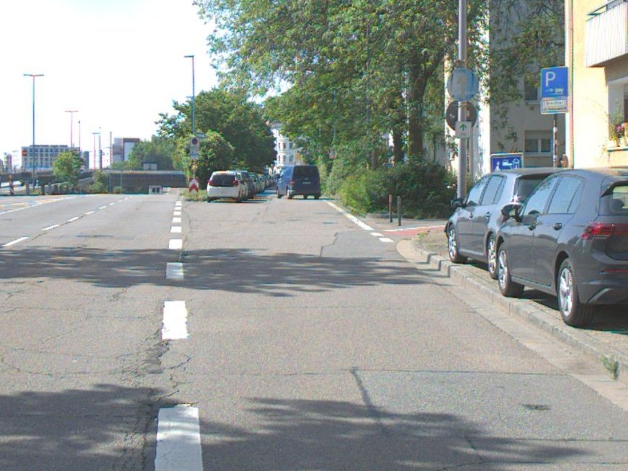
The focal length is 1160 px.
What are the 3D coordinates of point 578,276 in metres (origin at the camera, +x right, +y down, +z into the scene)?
(2.53, 0.37, 11.21)

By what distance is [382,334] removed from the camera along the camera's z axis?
36.7ft

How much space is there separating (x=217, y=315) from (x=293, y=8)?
29.1 metres

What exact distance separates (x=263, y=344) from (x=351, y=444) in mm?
3728

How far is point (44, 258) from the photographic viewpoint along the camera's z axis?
1967 centimetres

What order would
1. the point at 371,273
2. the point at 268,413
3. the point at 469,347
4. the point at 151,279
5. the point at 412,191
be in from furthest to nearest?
the point at 412,191, the point at 371,273, the point at 151,279, the point at 469,347, the point at 268,413

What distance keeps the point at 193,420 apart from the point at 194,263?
11.7 metres

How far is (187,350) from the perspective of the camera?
991cm

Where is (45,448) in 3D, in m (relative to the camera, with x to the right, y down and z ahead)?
(-1.52, 1.14, 6.62)

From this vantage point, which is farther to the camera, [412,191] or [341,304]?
[412,191]

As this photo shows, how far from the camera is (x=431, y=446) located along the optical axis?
6682 mm

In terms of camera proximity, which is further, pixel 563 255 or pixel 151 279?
pixel 151 279

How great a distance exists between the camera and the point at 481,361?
985 cm

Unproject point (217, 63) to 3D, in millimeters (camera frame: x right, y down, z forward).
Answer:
(-3660, -6163, 43526)

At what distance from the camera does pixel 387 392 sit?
27.2 feet

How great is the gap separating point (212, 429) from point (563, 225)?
545 cm

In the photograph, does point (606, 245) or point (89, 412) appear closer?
point (89, 412)

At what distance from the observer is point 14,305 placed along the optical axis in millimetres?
13023

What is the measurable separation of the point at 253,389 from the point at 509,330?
13.8 ft

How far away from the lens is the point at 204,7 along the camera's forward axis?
42.4m

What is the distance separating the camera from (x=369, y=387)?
8.48 m

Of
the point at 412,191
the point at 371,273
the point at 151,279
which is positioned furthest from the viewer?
the point at 412,191

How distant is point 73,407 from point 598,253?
530 centimetres
